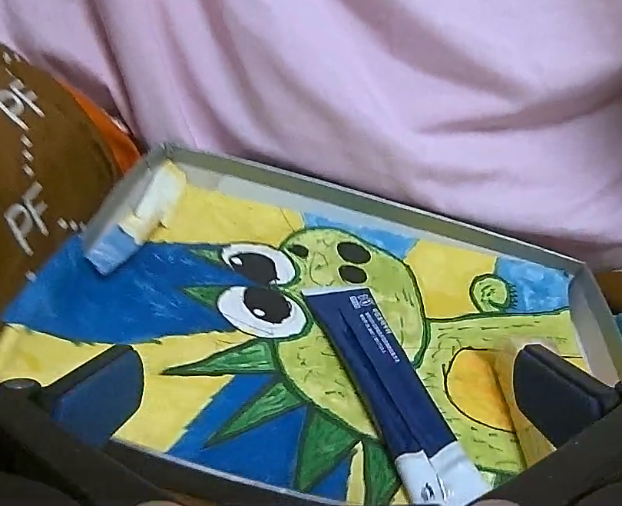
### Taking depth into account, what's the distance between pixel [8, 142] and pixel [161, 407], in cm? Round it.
Straight line: 16 cm.

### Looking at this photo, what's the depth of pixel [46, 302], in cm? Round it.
Roughly 27 cm.

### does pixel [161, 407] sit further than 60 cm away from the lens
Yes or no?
No

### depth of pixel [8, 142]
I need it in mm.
About 268 mm from the camera.

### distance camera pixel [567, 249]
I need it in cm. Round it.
Maybe 45 cm.

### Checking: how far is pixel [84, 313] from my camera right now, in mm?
296 mm.

